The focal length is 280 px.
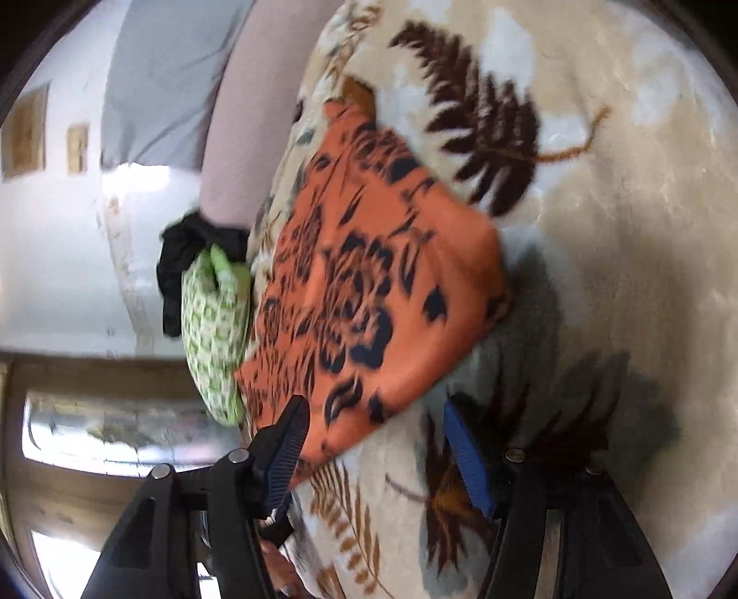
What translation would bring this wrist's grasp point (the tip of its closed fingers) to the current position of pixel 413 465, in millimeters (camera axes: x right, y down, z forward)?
(19, 37, 3)

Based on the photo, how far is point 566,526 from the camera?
48mm

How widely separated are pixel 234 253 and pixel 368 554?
1.991ft

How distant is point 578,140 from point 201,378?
2.713 feet

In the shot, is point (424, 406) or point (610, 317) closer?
point (610, 317)

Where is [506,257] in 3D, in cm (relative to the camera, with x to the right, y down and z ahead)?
(4.8, -2.4, 9.3)

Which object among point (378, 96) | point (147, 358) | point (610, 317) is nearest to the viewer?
point (610, 317)

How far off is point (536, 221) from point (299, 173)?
0.337 m

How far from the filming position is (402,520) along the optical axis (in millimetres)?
136

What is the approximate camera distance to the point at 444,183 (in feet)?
0.388

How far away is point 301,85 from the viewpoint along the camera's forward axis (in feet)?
1.064

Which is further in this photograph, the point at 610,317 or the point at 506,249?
the point at 506,249

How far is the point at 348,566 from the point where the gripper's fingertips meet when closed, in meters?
0.200

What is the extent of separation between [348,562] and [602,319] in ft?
0.895

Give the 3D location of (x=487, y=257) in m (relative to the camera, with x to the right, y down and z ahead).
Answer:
(0.038, -0.022, 0.089)

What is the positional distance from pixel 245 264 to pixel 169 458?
3.346 ft

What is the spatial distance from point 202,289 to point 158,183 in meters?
0.458

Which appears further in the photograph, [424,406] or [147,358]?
[147,358]

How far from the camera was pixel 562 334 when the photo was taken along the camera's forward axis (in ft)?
0.251

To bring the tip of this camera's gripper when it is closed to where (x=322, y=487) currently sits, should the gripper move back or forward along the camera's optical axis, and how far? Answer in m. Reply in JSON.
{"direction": "forward", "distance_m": 0.112}

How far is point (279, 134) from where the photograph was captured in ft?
1.296

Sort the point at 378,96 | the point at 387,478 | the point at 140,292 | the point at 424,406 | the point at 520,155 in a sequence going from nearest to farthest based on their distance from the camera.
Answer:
1. the point at 520,155
2. the point at 424,406
3. the point at 387,478
4. the point at 378,96
5. the point at 140,292

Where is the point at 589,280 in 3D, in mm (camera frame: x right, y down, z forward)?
(66, -13, 68)

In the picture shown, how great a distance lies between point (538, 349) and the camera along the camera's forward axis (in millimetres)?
84

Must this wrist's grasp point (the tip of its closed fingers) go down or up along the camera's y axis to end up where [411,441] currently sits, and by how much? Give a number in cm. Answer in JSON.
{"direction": "down", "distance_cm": 2.4}

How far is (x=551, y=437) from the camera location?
0.076m

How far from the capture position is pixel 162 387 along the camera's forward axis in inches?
42.52
